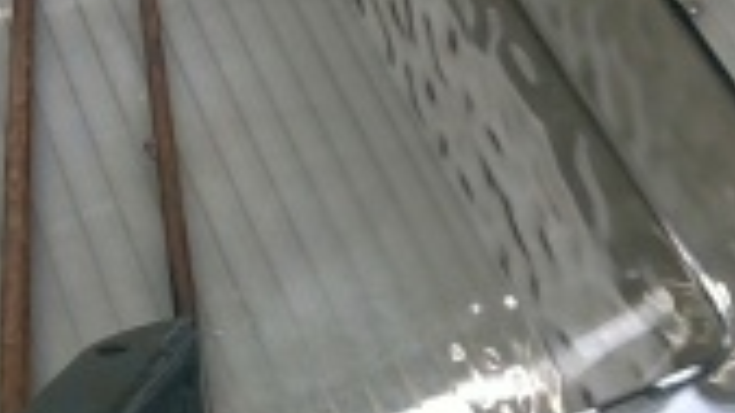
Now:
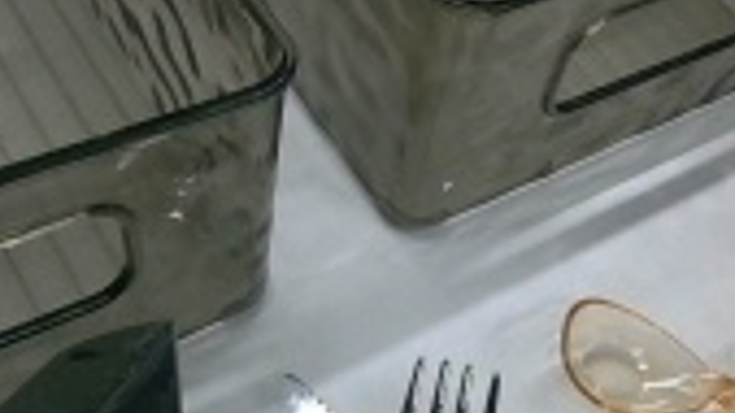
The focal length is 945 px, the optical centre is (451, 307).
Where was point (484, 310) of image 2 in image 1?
out of view
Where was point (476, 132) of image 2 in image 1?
out of view
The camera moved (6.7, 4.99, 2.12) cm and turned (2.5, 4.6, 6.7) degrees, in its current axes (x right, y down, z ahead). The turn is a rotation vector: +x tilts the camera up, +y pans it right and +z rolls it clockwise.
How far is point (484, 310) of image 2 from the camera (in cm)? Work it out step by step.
In image 1: out of view, so can't triangulate
Depth by eye ≈ 23.5 cm
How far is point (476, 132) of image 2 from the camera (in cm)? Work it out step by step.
In image 1: out of view, so can't triangulate
Depth by eye ≈ 21.6 cm
